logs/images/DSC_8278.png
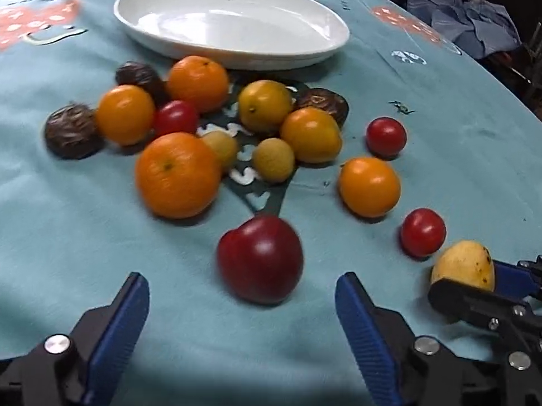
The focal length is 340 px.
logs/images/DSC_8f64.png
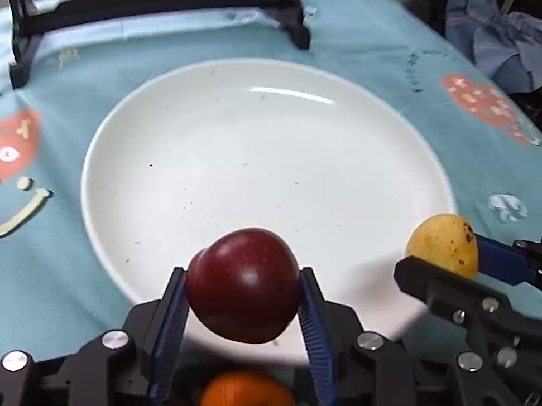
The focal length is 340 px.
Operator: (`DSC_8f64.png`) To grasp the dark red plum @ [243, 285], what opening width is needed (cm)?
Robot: Approximately 3.7 centimeters.
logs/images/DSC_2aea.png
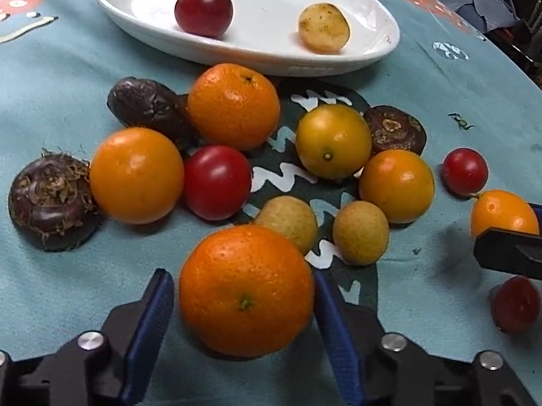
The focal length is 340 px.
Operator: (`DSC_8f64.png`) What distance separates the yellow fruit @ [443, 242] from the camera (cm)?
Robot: It's about 12.8 centimeters away.
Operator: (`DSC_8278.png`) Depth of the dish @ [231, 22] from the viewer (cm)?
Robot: The camera is 37.0 centimeters from the dish @ [231, 22].
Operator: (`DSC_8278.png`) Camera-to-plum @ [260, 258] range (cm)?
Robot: About 13.8 centimeters.
